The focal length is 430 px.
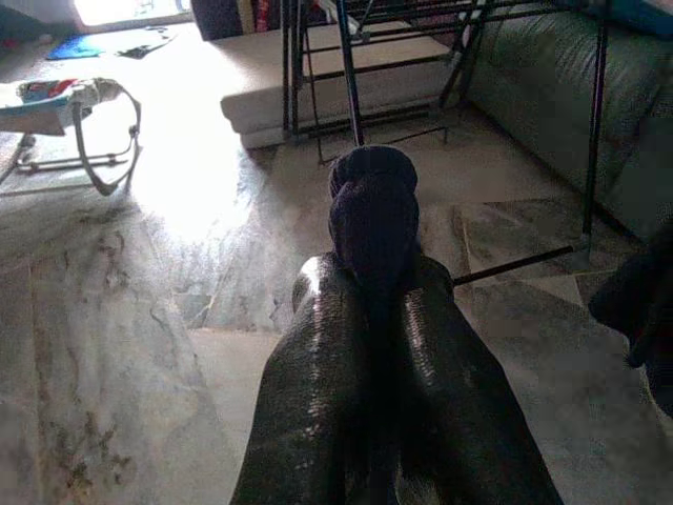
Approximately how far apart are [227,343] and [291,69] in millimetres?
737

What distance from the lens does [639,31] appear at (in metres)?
0.915

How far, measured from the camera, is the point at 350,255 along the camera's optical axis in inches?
3.11

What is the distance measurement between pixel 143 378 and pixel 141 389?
0.078 ft

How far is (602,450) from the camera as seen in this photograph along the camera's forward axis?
0.720 meters

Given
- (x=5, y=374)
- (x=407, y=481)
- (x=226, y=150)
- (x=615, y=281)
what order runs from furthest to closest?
(x=226, y=150) → (x=5, y=374) → (x=615, y=281) → (x=407, y=481)

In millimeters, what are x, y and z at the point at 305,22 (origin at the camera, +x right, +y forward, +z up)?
(-82, 981, 548)

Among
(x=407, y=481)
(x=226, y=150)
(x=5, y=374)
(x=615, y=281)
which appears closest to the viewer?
(x=407, y=481)

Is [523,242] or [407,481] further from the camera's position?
[523,242]

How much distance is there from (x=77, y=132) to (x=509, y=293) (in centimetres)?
116.7

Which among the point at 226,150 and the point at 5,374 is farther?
the point at 226,150

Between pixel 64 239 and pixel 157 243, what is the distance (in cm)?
26.1

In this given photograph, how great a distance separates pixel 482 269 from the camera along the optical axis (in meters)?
1.003

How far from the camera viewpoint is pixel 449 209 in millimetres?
1161

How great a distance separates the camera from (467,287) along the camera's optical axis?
96.8 centimetres

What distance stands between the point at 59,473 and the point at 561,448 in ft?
2.809

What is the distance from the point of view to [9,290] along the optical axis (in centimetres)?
99.9

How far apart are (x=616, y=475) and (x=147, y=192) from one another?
1301mm

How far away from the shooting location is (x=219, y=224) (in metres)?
1.146

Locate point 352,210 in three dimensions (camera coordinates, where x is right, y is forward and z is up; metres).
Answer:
(0.002, 0.078, 0.008)

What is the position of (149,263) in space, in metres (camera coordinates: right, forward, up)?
(-0.475, 1.049, -0.017)

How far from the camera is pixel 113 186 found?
1.213 metres

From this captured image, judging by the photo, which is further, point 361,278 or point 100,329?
point 100,329
